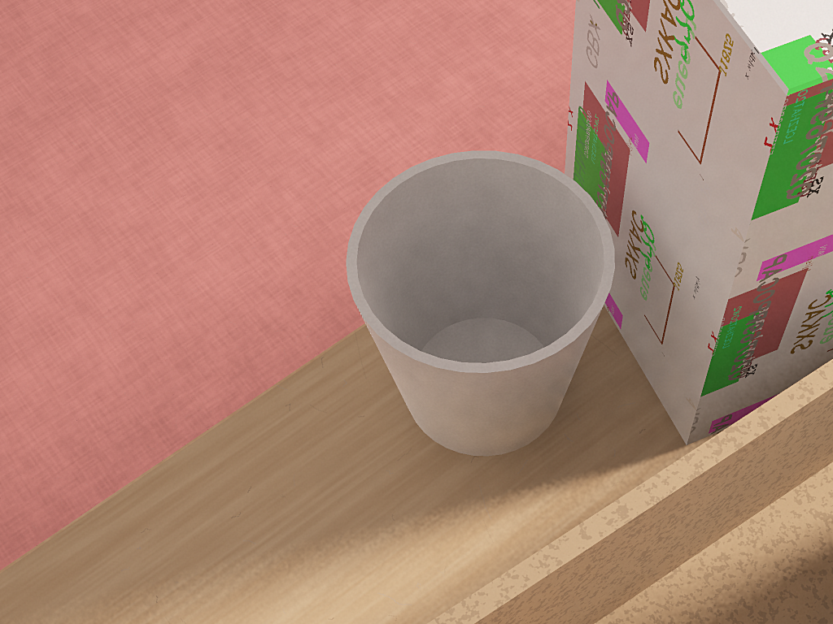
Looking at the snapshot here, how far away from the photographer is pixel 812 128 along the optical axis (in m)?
0.27

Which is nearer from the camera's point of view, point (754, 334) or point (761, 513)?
point (754, 334)

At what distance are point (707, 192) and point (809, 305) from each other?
5.9cm

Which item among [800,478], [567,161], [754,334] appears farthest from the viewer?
[567,161]

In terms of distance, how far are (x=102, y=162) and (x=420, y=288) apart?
1.34 meters

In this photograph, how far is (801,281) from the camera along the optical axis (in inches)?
12.99

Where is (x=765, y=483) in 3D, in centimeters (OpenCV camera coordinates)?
(10.1, 5.0, 35.8)

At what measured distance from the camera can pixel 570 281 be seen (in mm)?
379

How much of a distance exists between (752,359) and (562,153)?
1278 mm

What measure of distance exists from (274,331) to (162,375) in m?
0.14

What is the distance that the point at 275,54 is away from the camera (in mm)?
1740

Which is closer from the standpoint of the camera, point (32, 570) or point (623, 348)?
point (32, 570)

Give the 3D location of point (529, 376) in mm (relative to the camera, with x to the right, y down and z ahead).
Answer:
(31, 18, 337)

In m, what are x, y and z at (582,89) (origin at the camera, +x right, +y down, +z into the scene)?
(0.049, -0.066, 0.368)

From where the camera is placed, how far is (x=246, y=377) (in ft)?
4.82

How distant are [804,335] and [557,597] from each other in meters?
0.11

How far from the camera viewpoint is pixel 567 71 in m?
1.69

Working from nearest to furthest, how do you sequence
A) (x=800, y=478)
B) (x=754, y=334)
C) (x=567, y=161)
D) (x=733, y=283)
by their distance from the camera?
(x=733, y=283) < (x=754, y=334) < (x=800, y=478) < (x=567, y=161)

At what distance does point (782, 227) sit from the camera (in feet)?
0.99

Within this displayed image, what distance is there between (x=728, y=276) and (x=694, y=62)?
0.06 m

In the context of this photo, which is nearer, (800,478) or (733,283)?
(733,283)

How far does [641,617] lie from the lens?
0.36m

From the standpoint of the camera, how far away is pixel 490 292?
1.348ft
